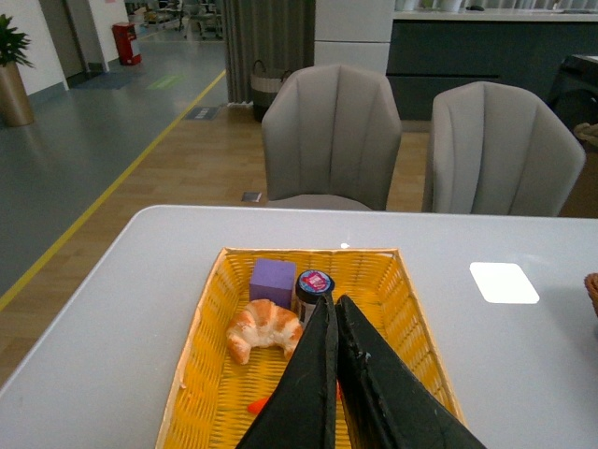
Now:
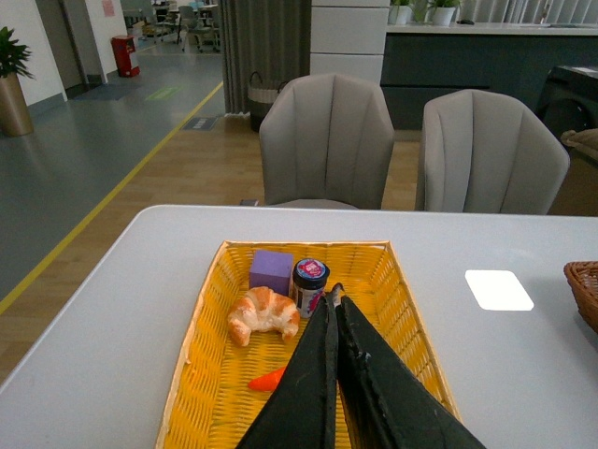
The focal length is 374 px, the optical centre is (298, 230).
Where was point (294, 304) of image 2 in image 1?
[297, 318]
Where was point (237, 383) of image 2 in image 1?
[236, 405]
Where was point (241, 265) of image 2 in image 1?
[241, 273]
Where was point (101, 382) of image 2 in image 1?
[93, 401]
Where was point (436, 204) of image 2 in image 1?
[445, 201]
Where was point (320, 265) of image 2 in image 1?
[324, 277]
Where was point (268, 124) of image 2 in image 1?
[271, 118]
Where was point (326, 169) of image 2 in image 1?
[331, 165]
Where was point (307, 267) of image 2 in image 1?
[311, 280]
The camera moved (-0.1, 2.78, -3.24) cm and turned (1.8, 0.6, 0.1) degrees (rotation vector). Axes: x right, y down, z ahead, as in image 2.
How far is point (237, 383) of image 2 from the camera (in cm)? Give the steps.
In image 1: (236, 405)
Lens distortion: small
With the camera's turn undone = (236, 405) rotated by (-1.8, -0.6, -0.1) degrees = (231, 420)
Disparity in y = 420 - 383 = 37 px
Pixels from centre = 420 - 230 = 190 px
Depth = (focal length · move down - pixels from centre · move ahead) / disparity = (374 · 2.78 - 190 · (-3.24)) / 37 = (1039.72 - (-615.6)) / 37 = 1655.32 / 37 = 44.7 cm
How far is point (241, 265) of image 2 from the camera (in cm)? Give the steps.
In image 1: (241, 273)
Lens distortion: small
With the camera's turn undone = (241, 273) rotated by (-1.8, -0.6, -0.1) degrees = (237, 285)
Disparity in y = 285 - 265 = 20 px
Pixels from centre = 285 - 230 = 55 px
Depth = (focal length · move down - pixels from centre · move ahead) / disparity = (374 · 2.78 - 55 · (-3.24)) / 20 = (1039.72 - (-178.2)) / 20 = 1217.92 / 20 = 60.9 cm
